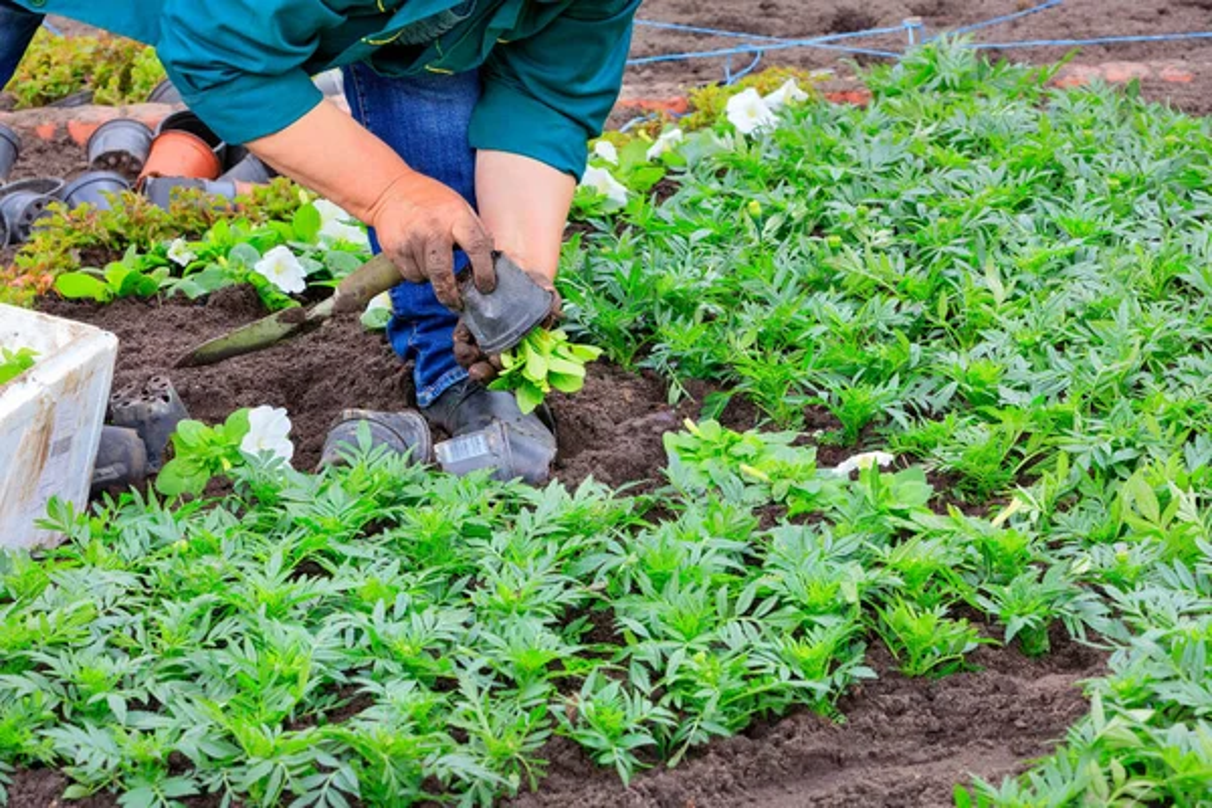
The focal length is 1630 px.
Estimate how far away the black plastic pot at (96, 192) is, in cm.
443.8
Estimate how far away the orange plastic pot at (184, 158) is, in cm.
468.4
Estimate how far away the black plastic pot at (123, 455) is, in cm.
304.5
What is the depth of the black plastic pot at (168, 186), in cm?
438.3
